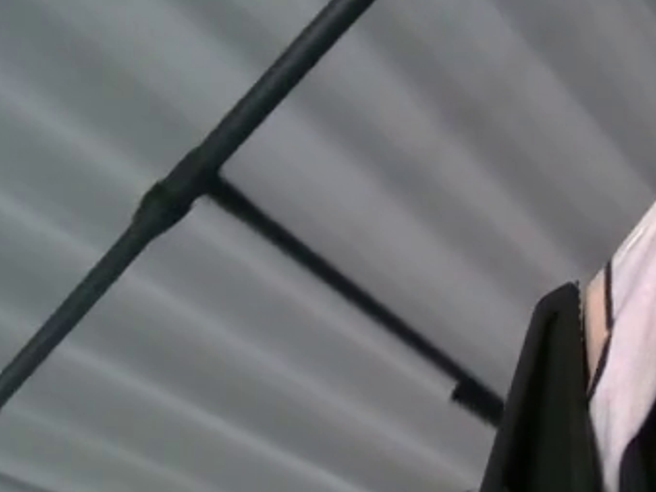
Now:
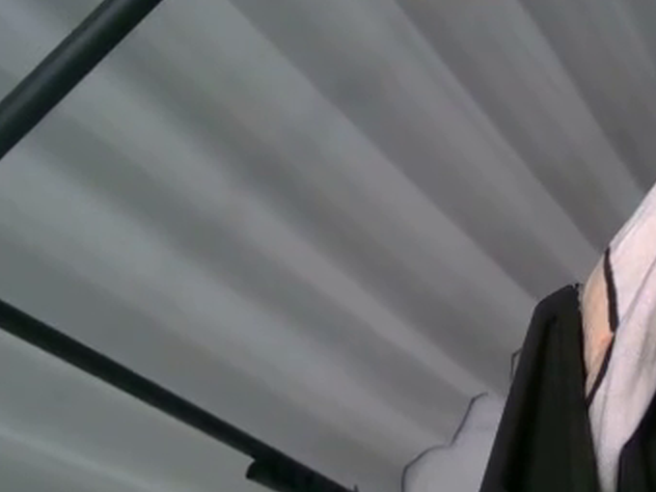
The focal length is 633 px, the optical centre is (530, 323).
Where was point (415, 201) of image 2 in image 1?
[602, 150]
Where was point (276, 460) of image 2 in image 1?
[475, 386]
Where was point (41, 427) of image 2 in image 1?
[262, 339]
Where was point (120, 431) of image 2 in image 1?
[322, 349]
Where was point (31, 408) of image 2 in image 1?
[256, 321]
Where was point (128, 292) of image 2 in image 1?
[338, 224]
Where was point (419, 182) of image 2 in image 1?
[608, 131]
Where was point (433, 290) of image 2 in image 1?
[608, 241]
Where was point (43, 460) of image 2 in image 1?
[261, 367]
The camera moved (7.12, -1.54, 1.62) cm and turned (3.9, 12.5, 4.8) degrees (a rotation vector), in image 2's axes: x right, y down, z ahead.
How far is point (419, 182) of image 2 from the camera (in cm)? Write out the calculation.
Same point in image 1: (608, 131)
Lens distortion: small
Corrected for the turn = (608, 131) rotated by (-3.9, -12.5, -4.8) degrees = (455, 177)
Parallax in x = 455 - 419 = 36 px
Pixels from centre = 455 - 530 = -75 px
Depth = (focal length × move right - pixels from centre × move ahead) / parallax = (633 × 7.12 - (-75) × 1.62) / 36 = (4506.96 - (-121.5)) / 36 = 4628.46 / 36 = 128.6 cm
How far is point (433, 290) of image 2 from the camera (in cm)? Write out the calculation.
Same point in image 1: (608, 241)
Lens distortion: small
Corrected for the turn = (608, 241) rotated by (-3.9, -12.5, -4.8) degrees = (464, 284)
Parallax in x = 464 - 433 = 31 px
Pixels from centre = 464 - 530 = -66 px
Depth = (focal length × move right - pixels from centre × move ahead) / parallax = (633 × 7.12 - (-66) × 1.62) / 31 = (4506.96 - (-106.92)) / 31 = 4613.88 / 31 = 148.8 cm
